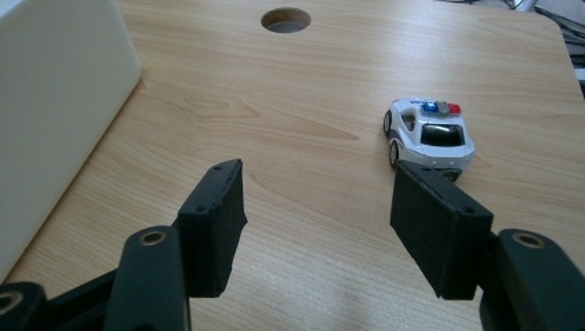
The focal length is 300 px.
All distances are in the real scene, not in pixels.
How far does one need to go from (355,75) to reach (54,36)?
19.4 centimetres

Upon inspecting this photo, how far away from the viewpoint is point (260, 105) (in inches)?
8.76

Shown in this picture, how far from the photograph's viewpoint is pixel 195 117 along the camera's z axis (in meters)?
0.216

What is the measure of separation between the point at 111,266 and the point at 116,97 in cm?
12.1

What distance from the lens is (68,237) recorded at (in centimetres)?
16.4

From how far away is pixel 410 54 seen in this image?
256 millimetres

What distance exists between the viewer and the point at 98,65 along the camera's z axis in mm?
188

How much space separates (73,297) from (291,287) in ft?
0.333

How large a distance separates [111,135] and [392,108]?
19.3 centimetres

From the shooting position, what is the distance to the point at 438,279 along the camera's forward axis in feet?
0.252

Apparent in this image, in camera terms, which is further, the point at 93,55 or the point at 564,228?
the point at 93,55

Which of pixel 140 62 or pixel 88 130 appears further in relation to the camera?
pixel 140 62

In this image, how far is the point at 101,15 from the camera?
18.3cm

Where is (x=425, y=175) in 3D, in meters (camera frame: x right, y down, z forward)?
(0.040, 0.003, 0.089)

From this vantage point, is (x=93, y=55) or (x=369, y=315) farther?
(x=93, y=55)

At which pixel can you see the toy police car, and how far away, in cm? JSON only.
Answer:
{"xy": [429, 134], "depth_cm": 16.3}

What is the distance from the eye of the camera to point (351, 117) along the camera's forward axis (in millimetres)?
213

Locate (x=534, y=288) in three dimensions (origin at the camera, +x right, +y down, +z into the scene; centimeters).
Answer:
(4.4, 2.2, 5.3)
